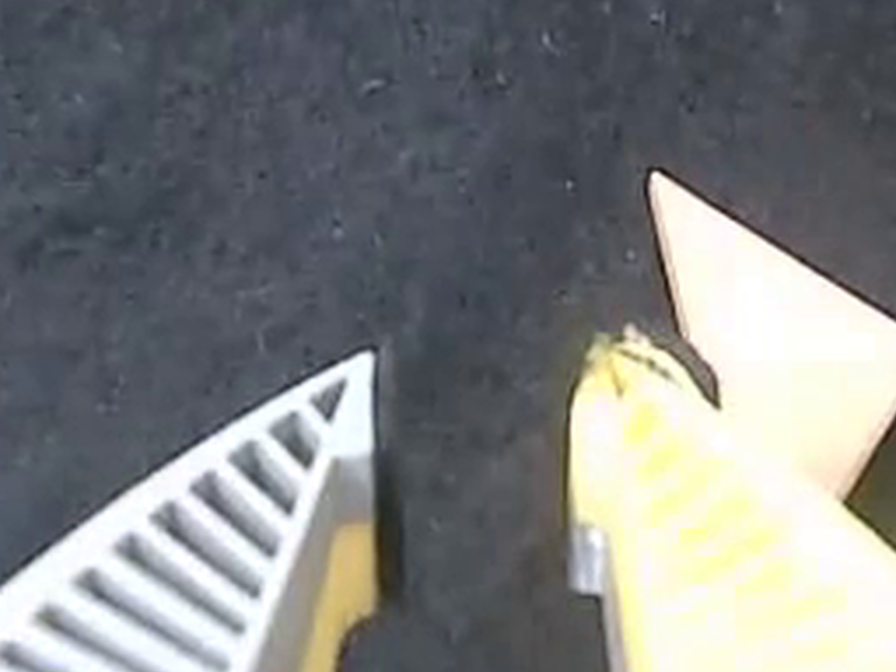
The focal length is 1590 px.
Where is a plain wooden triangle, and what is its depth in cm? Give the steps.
Location: (792, 341)
Endpoints: (718, 385), (796, 261)
Apparent span = √((796 − 718)² + (385 − 261)²) = 146 px
True span ≈ 1.6 cm
Distance from the camera = focal length × true span / apparent span = 1590 × 1.6 / 146 = 17.4 cm
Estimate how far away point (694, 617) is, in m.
0.100
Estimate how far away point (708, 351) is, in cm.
16.5
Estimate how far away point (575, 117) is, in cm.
18.4
